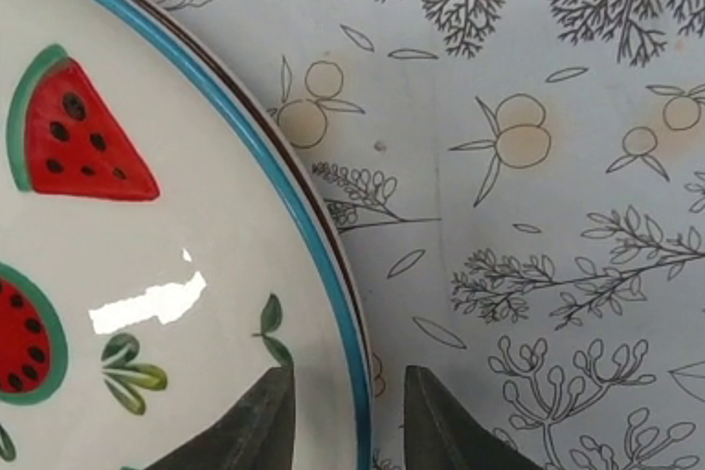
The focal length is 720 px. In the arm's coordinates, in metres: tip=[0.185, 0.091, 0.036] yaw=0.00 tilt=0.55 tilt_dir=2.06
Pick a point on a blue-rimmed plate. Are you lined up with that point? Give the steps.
Blue-rimmed plate: pixel (50, 245)
Where the gripper would land: (348, 382)
Error right in the picture ≈ -0.075 m
Error up in the picture ≈ 0.021 m
Picture right, in the arm's axes = (cos(yaw), sin(yaw)) = (cos(0.00), sin(0.00)) = (1.000, 0.000)
Picture up, in the arm's axes = (-sin(yaw), cos(yaw)) = (0.000, 1.000)
Move = error right × picture right + error up × picture up = -0.075 × (1.000, 0.000) + 0.021 × (0.000, 1.000) = (-0.075, 0.021) m
Goal = tip + move = (0.185, 0.091) + (-0.075, 0.021) = (0.110, 0.112) m
Length of the move = √((-0.075)² + 0.021²) = 0.078 m
Lined up (within 0.02 m)? 0.078 ≥ 0.02, so no
